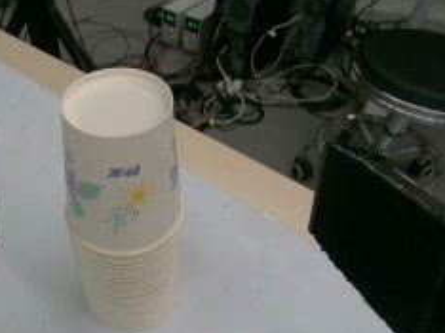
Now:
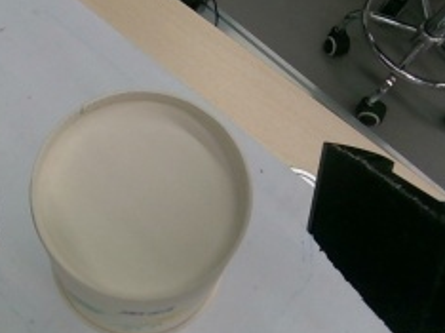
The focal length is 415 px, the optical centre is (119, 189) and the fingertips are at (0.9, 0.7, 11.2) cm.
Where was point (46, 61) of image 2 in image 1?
[56, 145]
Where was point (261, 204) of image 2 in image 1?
[224, 227]
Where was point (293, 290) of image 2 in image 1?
[259, 288]
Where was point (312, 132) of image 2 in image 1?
[263, 184]
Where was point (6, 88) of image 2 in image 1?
[27, 163]
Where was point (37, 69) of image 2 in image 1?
[49, 150]
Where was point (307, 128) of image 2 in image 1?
[260, 183]
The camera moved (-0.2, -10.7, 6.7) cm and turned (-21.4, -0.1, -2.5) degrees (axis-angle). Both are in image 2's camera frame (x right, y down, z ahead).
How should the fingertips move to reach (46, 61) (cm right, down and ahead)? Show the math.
In image 1: (56, 145)
Lens distortion: small
Without the rotation = (56, 145) rotated by (21.4, 0.1, 2.5) degrees = (55, -30)
Disparity in y = -30 - 61 = -91 px
Pixels from centre = -30 - 189 = -219 px
Depth = (focal length * move down - pixels from centre * move ahead) / disparity = (415 * (-10.7) - (-219) * 6.7) / (-91) = (-4440.5 - (-1467.3)) / (-91) = -2973.2 / (-91) = 32.7 cm
Right of the camera = (x - centre x) * depth / focal length = (46 - 119) * 32.7 / 415 = -5.8 cm
Down from the camera = (y - centre y) * depth / focal length = (61 - 189) * 32.7 / 415 = -10.1 cm
From the fingertips = (right, down, depth) - fingertips = (-5.8, -10.1, 32.7) - (0.9, 0.7, 11.2) = (-6.7, -10.8, 21.5) cm
Would the fingertips close on that exact spot? no
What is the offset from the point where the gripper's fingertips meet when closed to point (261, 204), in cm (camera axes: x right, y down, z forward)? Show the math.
In image 1: (224, 227)
Lens distortion: small
Without the rotation = (224, 227) rotated by (21.4, 0.1, 2.5) degrees = (230, 74)
Disparity in y = 74 - 204 = -130 px
Pixels from centre = 74 - 189 = -115 px
Depth = (focal length * move down - pixels from centre * move ahead) / disparity = (415 * (-10.7) - (-115) * 6.7) / (-130) = (-4440.5 - (-770.5)) / (-130) = -3670 / (-130) = 28.2 cm
Right of the camera = (x - centre x) * depth / focal length = (261 - 119) * 28.2 / 415 = 9.6 cm
Down from the camera = (y - centre y) * depth / focal length = (204 - 189) * 28.2 / 415 = 1.0 cm
From the fingertips = (right, down, depth) - fingertips = (9.6, 1.0, 28.2) - (0.9, 0.7, 11.2) = (8.7, 0.3, 17.0) cm
Would the fingertips close on that exact spot? no
